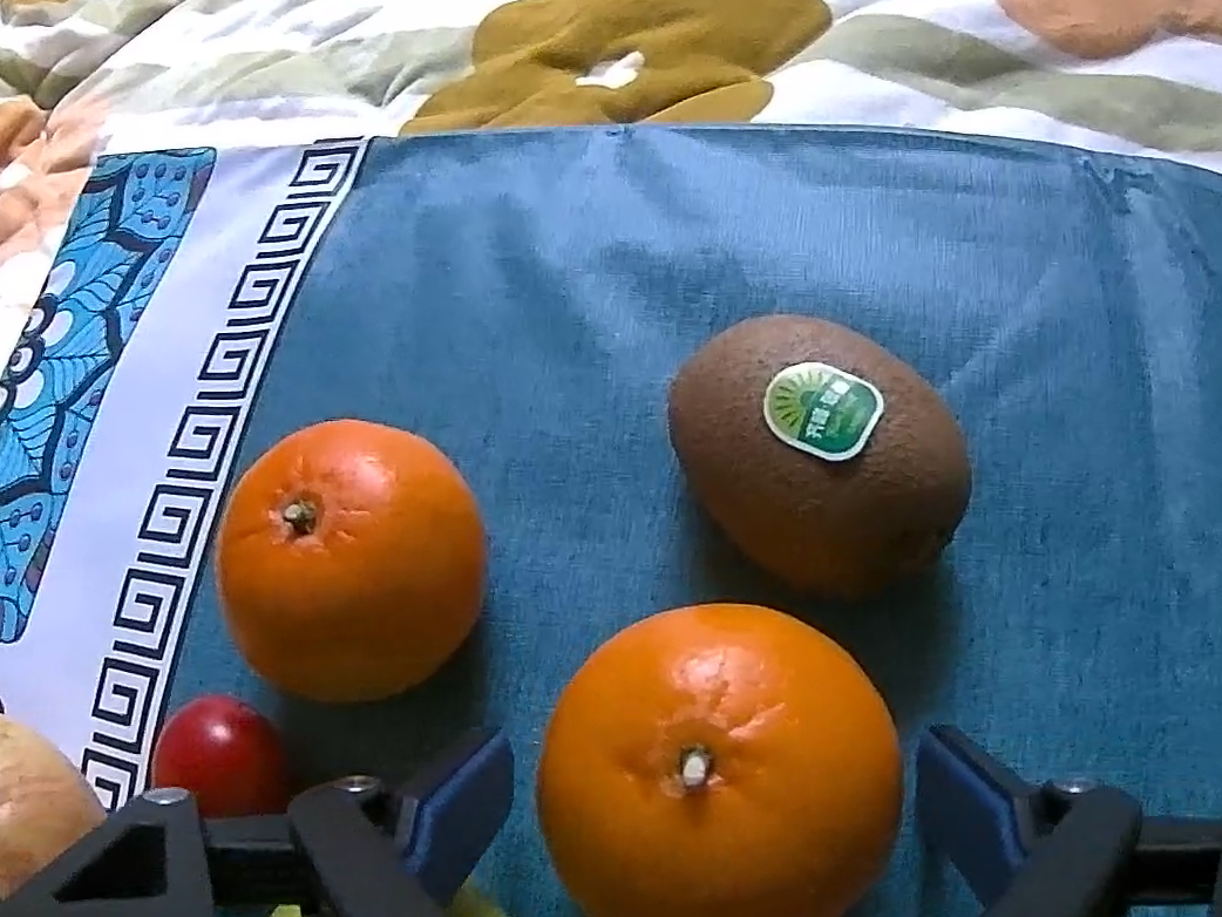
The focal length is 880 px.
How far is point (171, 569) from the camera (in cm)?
20.0
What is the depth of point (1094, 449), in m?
0.188
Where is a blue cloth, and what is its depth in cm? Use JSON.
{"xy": [1108, 306], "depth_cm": 20.2}
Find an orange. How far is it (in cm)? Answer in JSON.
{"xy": [718, 781], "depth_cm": 11.4}
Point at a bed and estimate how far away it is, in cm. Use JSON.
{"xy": [1050, 83], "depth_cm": 50.4}
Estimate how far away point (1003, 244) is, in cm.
21.1
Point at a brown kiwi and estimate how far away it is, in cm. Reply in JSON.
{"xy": [821, 455], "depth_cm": 15.5}
